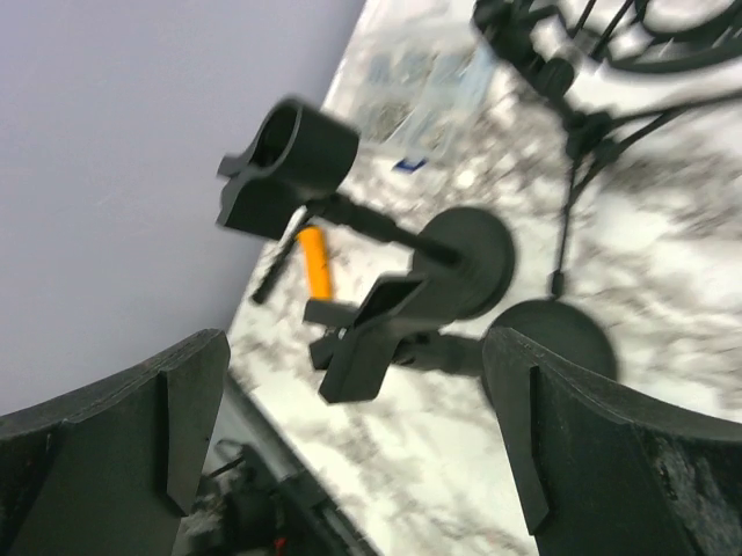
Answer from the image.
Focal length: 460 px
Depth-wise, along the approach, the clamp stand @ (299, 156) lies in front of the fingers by 5 in.
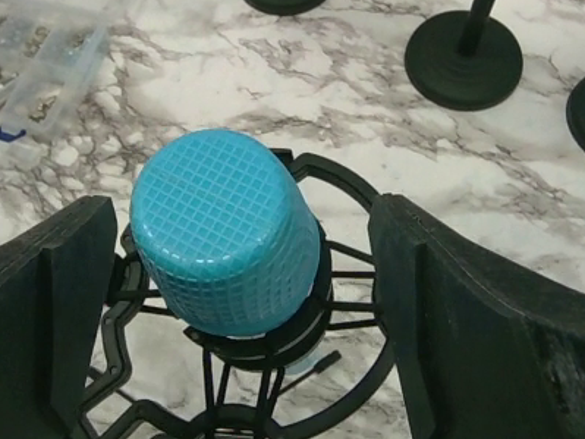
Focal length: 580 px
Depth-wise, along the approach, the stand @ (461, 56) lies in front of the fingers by 13 in.
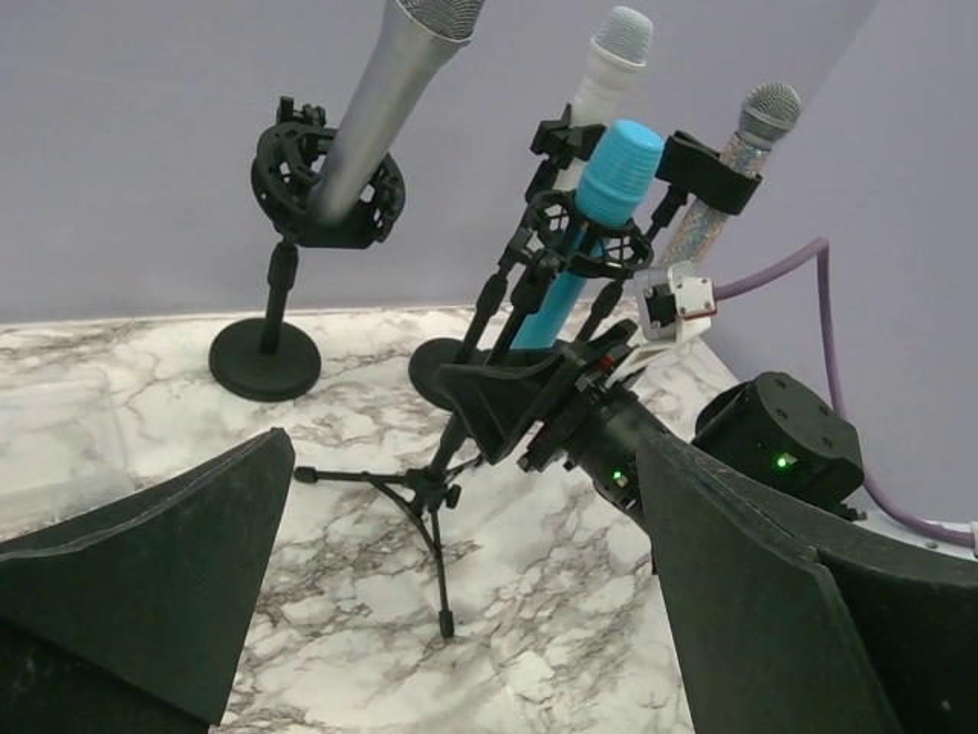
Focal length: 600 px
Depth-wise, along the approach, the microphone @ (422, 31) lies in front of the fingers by 10 in.
